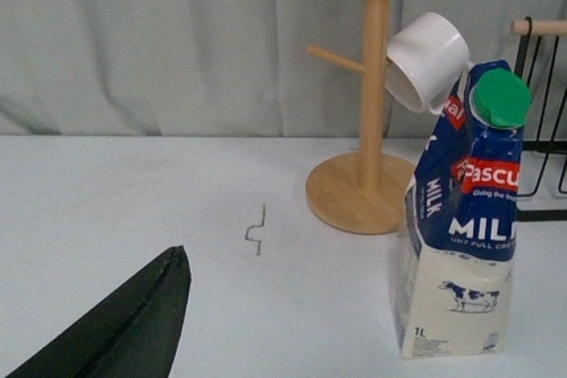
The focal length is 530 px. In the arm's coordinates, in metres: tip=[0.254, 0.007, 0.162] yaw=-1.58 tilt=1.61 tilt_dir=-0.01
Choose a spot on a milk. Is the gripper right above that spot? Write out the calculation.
Milk: at (460, 239)
Where the gripper would land: below the image
Error right in the image ≈ 0.061 m
Error up in the image ≈ 0.161 m
Image right, in the arm's axes = (cos(yaw), sin(yaw)) = (cos(-1.58), sin(-1.58)) = (-0.009, -1.000)
Image up, in the arm's axes = (-sin(yaw), cos(yaw)) = (1.000, -0.009)
Move = error right * image right + error up * image up = 0.061 * (-0.009, -1.000) + 0.161 * (1.000, -0.009) = (0.160, -0.062) m
Goal = tip + move = (0.254, 0.007) + (0.160, -0.062) = (0.414, -0.055) m
Distance to move = sqrt(0.160^2 + (-0.062)^2) = 0.172 m
Lined up (within 0.02 m)? 0.172 >= 0.02, so no
